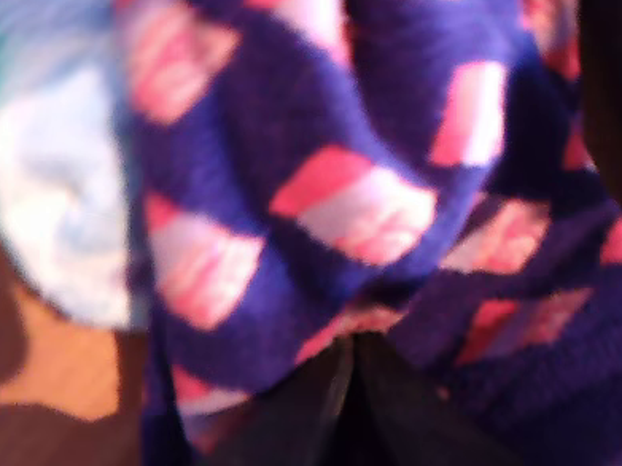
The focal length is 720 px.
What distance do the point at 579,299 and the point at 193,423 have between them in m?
0.07

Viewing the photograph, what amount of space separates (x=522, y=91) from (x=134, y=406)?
89 mm

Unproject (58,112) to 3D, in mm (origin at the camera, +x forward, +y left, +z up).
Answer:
(116, 40, 19)

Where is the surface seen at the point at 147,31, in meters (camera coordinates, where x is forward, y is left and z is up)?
(0.108, 0.025, 0.031)

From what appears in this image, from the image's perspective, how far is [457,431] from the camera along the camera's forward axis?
3.65 inches

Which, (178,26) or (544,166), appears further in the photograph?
(544,166)

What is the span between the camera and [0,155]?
0.12m

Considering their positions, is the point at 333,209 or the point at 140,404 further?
the point at 140,404

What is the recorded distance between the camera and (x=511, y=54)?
0.12 metres

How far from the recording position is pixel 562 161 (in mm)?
133

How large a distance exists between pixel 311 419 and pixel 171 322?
0.03 meters

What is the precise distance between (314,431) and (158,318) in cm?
3.8

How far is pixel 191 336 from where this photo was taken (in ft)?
0.37

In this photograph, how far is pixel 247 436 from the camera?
0.306ft

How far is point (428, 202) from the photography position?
0.11m

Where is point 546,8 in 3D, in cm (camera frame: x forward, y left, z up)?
(13.3, -4.4, 4.2)

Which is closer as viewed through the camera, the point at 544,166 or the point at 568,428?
the point at 568,428

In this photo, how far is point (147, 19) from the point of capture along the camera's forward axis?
10.8cm

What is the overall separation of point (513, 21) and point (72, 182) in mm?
78

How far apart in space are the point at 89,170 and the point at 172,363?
34 mm

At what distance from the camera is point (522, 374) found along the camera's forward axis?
0.388ft
